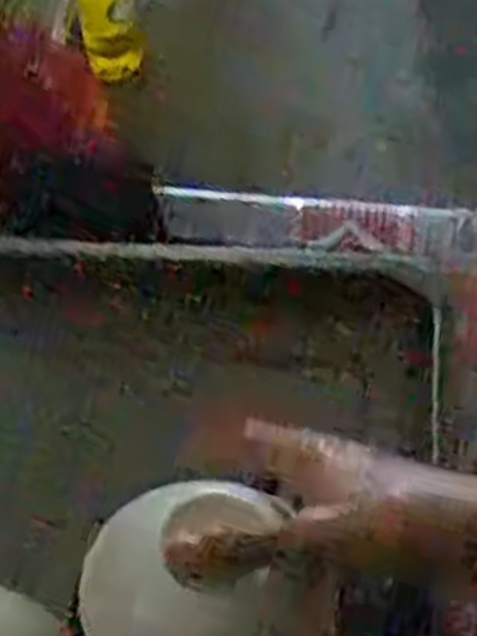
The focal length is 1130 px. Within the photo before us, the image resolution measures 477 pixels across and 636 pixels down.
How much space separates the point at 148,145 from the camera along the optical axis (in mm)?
1821

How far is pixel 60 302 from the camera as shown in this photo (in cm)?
63.8

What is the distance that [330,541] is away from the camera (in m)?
0.444

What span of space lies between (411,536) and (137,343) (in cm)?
25.1

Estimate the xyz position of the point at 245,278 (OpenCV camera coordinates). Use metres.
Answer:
(0.004, -0.022, 0.623)

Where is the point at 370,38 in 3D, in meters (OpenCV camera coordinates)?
(0.221, -0.468, 1.891)

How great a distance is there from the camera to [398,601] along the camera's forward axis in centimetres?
43.5

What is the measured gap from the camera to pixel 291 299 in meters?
0.628

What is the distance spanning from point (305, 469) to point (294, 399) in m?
0.160

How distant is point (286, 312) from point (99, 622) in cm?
21.8

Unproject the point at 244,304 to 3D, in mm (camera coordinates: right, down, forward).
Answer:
(3, -8, 629)

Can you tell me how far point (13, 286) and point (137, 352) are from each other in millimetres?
79

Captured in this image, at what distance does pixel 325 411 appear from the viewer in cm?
64.8

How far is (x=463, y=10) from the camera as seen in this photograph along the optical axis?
184.7 centimetres

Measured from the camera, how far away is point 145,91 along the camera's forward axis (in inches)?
70.22

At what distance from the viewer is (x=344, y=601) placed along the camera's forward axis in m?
0.439
